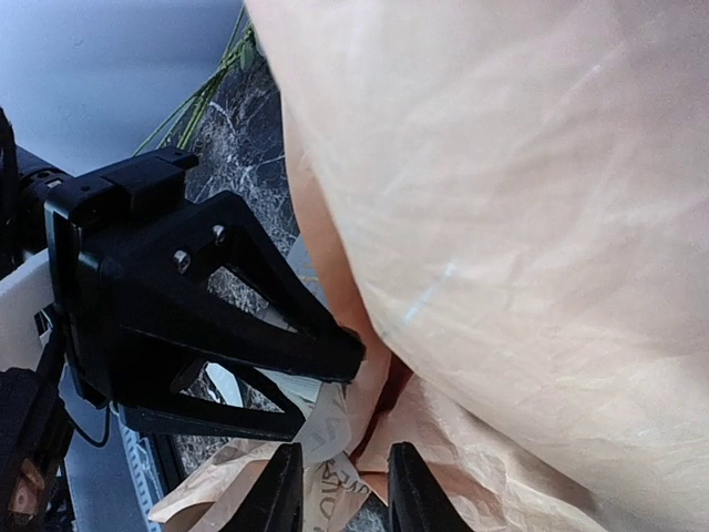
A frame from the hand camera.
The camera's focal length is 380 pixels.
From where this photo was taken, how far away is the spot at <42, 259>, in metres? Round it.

0.09 m

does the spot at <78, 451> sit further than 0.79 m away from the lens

nope

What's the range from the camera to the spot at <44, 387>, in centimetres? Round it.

8 cm

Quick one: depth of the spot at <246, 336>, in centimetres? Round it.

10 cm

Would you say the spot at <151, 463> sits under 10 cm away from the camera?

nope

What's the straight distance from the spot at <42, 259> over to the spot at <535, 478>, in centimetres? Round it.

18 cm

